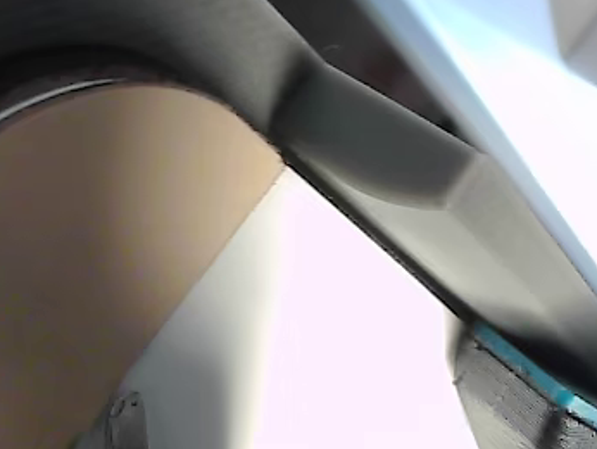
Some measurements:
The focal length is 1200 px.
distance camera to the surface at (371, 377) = 136 millimetres
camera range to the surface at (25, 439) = 102 millimetres
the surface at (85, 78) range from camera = 90 millimetres
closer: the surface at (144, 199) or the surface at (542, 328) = The surface at (144, 199)
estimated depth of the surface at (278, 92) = 111 millimetres
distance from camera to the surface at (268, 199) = 109 millimetres
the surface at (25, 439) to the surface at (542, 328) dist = 59 millimetres
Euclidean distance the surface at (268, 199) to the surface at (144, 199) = 15 millimetres
